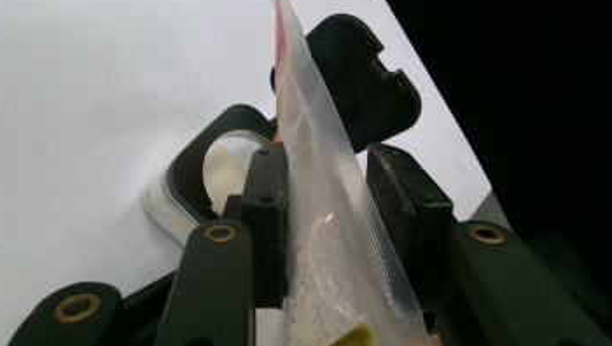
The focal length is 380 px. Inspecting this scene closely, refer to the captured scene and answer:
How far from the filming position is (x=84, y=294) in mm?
59

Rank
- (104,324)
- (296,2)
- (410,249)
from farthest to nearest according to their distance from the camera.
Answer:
1. (296,2)
2. (410,249)
3. (104,324)

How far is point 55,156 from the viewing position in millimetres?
234

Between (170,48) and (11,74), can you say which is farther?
(170,48)

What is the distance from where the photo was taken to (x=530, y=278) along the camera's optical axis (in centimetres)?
6.4

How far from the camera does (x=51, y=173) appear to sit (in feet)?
0.758

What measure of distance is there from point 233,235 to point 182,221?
0.549 feet

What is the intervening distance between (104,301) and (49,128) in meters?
0.228

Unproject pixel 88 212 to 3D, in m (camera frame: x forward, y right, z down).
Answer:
(0.238, -0.141, 0.026)

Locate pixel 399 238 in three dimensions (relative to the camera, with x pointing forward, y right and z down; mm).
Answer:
(86, 21, 15)

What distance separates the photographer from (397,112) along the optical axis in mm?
203

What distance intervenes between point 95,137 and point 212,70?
0.360ft

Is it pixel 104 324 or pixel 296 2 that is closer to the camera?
pixel 104 324

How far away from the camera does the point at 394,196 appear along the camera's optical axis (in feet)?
0.294

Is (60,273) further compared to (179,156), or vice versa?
(60,273)

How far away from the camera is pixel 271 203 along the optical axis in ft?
0.267

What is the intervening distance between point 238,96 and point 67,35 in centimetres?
13.2

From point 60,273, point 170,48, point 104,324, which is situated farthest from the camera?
point 170,48

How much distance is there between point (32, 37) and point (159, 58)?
0.084 m

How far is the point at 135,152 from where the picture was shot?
26.3 centimetres

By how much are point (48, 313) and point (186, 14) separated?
1.003 ft

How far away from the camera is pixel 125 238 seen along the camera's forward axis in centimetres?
24.7

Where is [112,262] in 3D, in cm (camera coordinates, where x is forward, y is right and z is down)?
(23.9, -12.5, 5.8)
